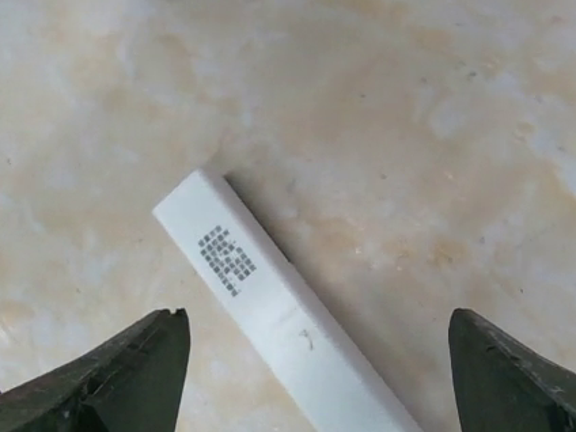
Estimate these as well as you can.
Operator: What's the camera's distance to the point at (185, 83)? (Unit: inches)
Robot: 10.9 inches.
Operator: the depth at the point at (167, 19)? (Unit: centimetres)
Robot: 28.1 centimetres.
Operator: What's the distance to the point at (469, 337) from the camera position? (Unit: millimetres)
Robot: 126 millimetres.
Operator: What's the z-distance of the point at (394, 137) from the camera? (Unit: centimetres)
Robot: 24.7 centimetres.
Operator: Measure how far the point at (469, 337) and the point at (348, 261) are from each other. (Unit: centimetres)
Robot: 12.4 centimetres.
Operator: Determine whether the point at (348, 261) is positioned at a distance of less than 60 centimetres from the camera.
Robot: Yes.
